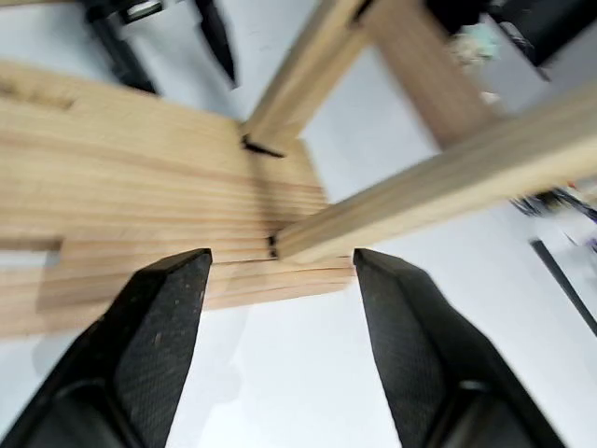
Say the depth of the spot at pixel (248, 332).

15.8 centimetres.

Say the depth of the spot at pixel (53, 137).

13.2 centimetres.

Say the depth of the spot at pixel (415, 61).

12.4 centimetres.

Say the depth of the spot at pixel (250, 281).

15.5 centimetres.

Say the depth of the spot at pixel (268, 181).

19.5 centimetres.

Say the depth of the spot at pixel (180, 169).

16.1 centimetres.

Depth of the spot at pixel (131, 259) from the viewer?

12.4 centimetres.

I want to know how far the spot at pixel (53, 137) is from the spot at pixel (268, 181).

11.4 centimetres.

